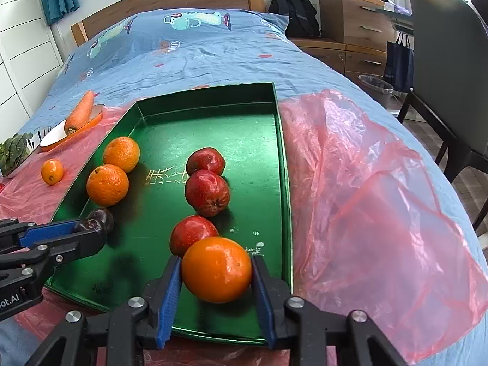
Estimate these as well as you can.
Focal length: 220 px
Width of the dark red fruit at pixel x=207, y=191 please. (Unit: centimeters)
Roughly 3.5 cm
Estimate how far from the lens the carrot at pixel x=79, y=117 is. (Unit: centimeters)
Roughly 35.1 cm
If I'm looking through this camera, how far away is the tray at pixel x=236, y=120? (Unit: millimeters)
Roughly 262 mm
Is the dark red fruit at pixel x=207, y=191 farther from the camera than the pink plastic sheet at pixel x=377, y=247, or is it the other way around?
The dark red fruit
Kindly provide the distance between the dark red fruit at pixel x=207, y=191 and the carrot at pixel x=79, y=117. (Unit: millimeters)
Roughly 372 mm
